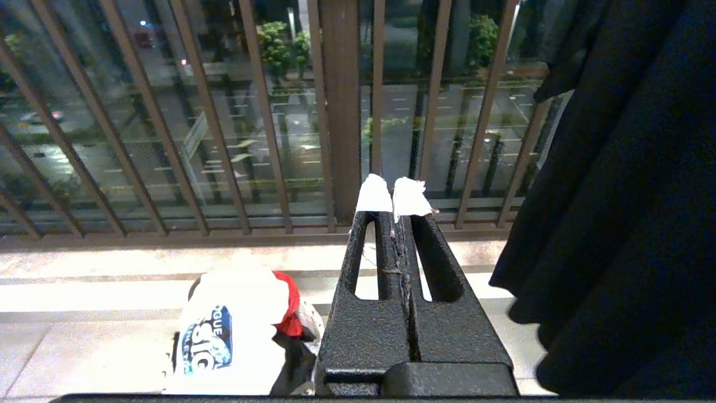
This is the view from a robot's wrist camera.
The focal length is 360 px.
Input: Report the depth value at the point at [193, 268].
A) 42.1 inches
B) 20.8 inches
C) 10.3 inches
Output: A
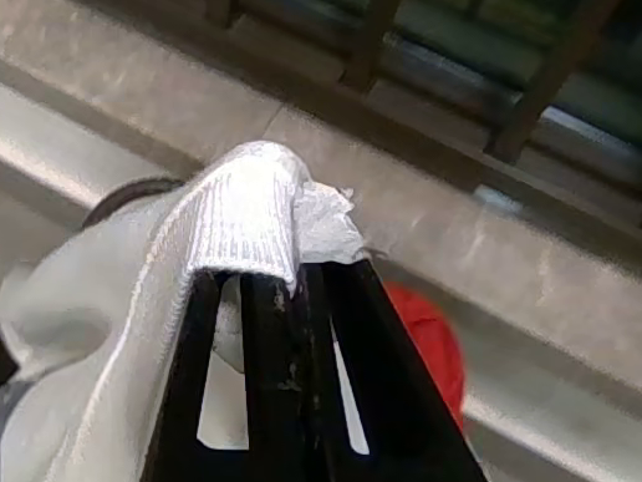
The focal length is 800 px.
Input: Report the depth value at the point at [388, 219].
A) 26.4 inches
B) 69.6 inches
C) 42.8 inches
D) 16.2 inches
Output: A
